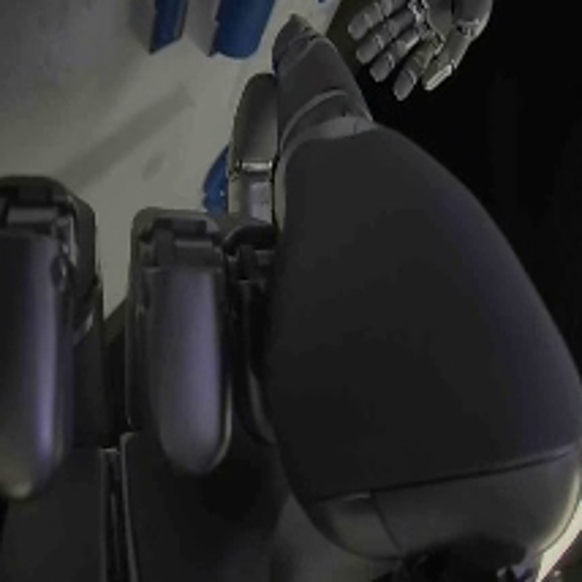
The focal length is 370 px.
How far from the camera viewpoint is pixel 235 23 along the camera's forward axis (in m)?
0.15

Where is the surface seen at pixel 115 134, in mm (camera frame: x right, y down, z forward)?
(-95, -63, 176)

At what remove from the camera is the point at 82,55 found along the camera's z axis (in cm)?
12.0

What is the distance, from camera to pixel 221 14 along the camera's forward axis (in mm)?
150

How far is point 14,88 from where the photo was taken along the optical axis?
102 millimetres

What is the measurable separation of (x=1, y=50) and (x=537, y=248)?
1089mm

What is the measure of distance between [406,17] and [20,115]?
36.6cm

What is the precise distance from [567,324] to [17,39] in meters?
1.24

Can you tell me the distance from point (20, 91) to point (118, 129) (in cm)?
7.1

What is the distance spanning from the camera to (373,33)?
1.098 feet

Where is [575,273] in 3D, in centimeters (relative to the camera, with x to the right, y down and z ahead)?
(81.4, 0.6, 87.7)

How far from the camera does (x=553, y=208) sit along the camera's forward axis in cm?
82.8

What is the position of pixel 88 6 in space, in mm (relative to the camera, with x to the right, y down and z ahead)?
(-77, -78, 104)

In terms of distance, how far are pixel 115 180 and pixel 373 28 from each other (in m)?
0.29

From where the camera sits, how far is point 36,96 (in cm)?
11.3

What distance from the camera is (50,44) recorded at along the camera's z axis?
10.2 centimetres

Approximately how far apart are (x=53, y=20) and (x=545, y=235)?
1081 millimetres

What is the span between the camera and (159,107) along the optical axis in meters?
0.20
